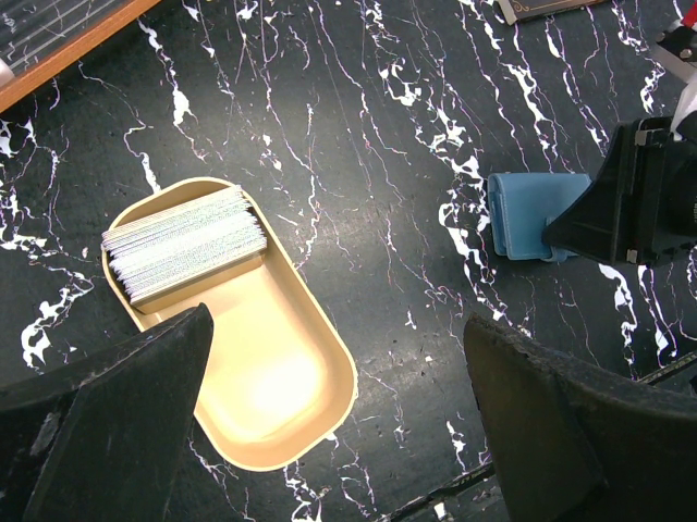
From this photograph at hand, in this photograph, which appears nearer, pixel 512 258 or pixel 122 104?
pixel 122 104

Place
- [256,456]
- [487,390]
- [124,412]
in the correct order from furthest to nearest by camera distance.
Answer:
[256,456] > [487,390] > [124,412]

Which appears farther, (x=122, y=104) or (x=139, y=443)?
(x=122, y=104)

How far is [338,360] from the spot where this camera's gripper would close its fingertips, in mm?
158

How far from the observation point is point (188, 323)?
13.0 cm

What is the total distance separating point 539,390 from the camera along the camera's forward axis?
0.299 feet

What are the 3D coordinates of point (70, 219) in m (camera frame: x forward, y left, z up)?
(0.291, 0.186, 0.031)

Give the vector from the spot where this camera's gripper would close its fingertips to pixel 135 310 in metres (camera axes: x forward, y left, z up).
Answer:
(0.114, 0.125, -0.010)

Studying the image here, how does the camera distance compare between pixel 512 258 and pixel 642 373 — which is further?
pixel 642 373

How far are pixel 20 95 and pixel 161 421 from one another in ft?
0.889

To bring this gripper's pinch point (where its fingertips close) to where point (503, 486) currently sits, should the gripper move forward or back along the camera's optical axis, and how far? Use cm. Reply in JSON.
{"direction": "back", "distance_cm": 3.7}

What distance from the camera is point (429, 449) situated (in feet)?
1.103

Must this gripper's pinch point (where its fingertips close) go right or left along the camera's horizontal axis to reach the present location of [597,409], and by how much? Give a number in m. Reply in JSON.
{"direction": "right", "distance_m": 0.045}

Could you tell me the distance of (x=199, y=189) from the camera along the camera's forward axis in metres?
0.277

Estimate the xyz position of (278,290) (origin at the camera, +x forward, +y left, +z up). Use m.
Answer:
(0.316, 0.046, -0.020)

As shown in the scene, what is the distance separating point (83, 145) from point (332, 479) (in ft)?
0.987

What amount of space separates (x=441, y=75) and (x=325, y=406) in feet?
1.001

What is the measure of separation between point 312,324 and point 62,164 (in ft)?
0.680

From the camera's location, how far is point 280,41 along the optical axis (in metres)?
0.351

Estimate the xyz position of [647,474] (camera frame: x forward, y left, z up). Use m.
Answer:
(0.059, -0.043, -0.030)

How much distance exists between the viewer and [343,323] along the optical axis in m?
0.332

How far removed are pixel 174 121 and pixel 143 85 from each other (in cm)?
3.5

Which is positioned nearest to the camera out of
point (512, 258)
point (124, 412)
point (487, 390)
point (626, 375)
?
point (124, 412)

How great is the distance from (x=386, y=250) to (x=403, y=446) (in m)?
0.155

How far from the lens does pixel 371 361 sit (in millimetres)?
334

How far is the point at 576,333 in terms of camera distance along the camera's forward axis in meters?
0.389

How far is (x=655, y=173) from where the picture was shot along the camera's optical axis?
267 millimetres
